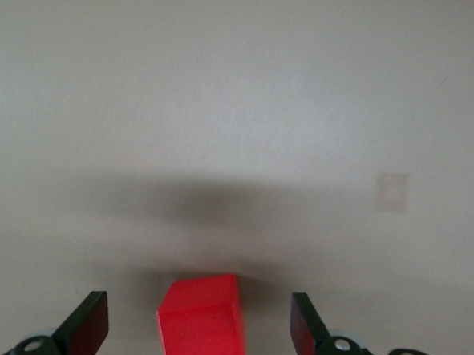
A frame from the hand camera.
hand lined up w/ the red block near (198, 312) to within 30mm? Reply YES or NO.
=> YES.
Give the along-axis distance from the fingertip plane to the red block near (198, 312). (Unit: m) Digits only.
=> 0.023
